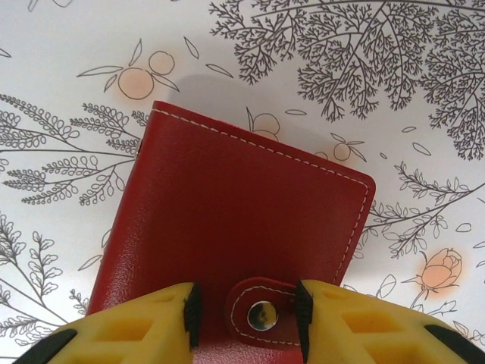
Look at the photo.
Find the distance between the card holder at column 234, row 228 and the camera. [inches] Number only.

3.7

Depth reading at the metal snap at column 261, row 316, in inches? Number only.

3.7

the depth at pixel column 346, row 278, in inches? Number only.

4.6

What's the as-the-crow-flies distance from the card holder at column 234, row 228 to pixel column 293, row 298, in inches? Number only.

1.2

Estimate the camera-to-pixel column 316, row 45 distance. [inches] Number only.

4.2

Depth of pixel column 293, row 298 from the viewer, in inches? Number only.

3.8

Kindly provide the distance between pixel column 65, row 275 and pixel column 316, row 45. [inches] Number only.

4.8

